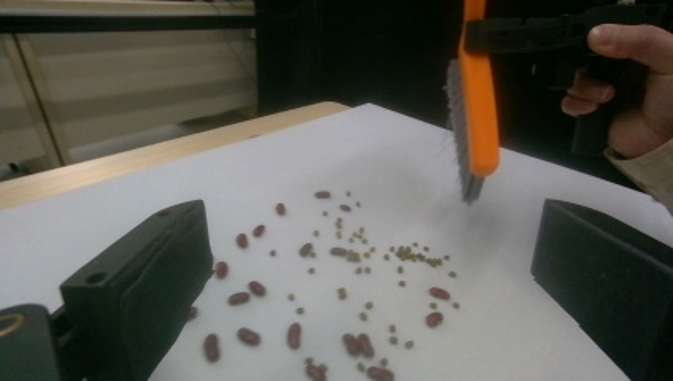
Would you say the spot at pixel [530, 43] or the green beans at pixel [413, 256] is farther from the camera?
The green beans at pixel [413, 256] is further.
What is the distance between the camera and the spot at pixel [605, 84]? Round it.
Roughly 26 cm.
Distance of the spot at pixel [426, 364] from the lens? Round it.
The spot at pixel [426, 364] sits about 22 cm away.
Compared with the spot at pixel [286, 181], is the spot at pixel [384, 273] closer to the camera? Write 1 for yes and 0 for no.
1
Give the depth of the spot at pixel [246, 23] relative to the camera. Round it.
It's roughly 124 cm from the lens.
Depth reading at the spot at pixel [80, 84]? Round it.
I'd estimate 121 cm.
how far is it the green beans at pixel [413, 256] to the spot at pixel [246, 23]
Round it.
Roughly 121 cm in a straight line.
